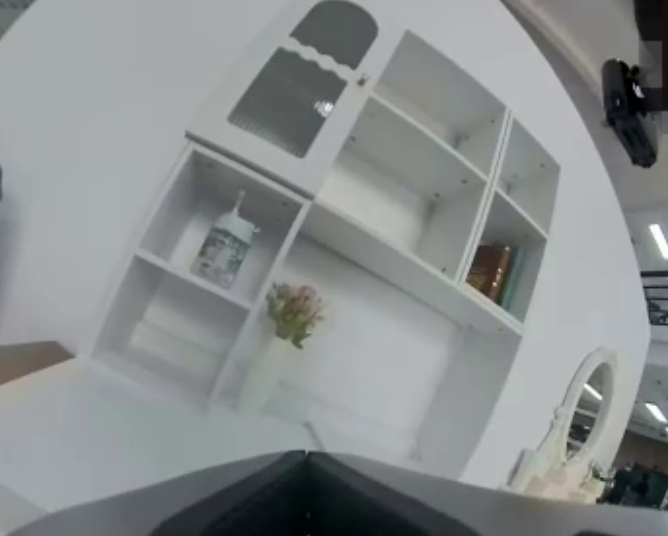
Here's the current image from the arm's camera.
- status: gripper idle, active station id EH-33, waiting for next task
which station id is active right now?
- the active station id is EH-33.
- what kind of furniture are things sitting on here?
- they're on a white shelving unit with open compartments against a white wall.
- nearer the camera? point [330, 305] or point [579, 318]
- Point [330, 305].
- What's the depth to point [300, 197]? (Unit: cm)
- 60.8 centimetres.
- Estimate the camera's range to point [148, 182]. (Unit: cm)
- 73.1 centimetres.
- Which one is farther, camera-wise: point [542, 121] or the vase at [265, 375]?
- Point [542, 121].
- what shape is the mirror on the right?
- oval
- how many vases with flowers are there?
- just one
